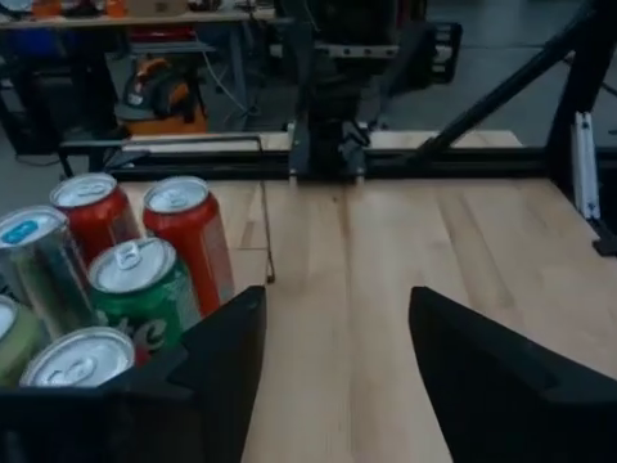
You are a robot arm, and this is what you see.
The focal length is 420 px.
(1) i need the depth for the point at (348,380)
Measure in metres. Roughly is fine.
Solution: approximately 0.39 metres
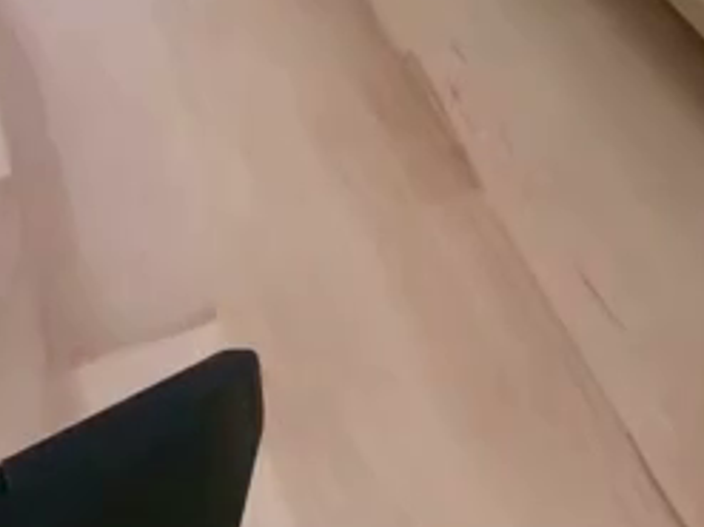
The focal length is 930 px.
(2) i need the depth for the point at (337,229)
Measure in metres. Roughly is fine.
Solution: approximately 0.30 metres
